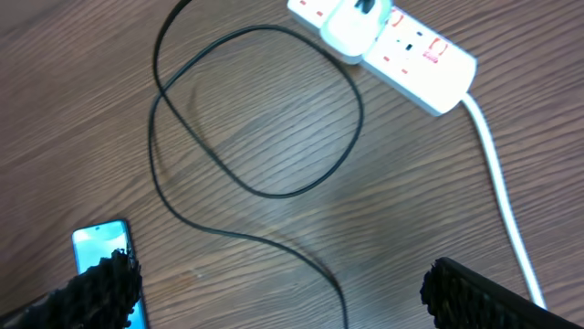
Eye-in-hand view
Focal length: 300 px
| the phone forward separation from the fingertips along the gripper's pointing direction | 21.3 centimeters |
| the phone left/right of gripper | left |
